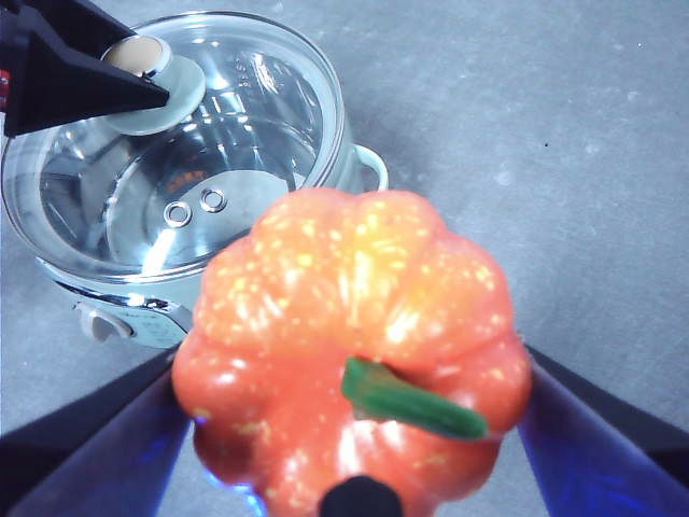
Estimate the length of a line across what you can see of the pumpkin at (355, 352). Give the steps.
Physical span ≈ 6.9 cm
Endpoints: (178, 352), (526, 352)
Span in the image = 526 − 178 = 348 px
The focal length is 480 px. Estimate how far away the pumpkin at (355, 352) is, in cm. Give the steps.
Distance from the camera = focal length × physical span / span in the image = 480 × 6.9 / 348 = 9.5 cm
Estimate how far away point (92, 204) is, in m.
0.406
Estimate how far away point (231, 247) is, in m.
0.101
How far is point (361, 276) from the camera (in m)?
0.090
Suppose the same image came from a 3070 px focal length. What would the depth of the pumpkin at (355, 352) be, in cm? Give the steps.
Distance from the camera = focal length × physical span / span in the image = 3070 × 6.9 / 348 = 60.9 cm
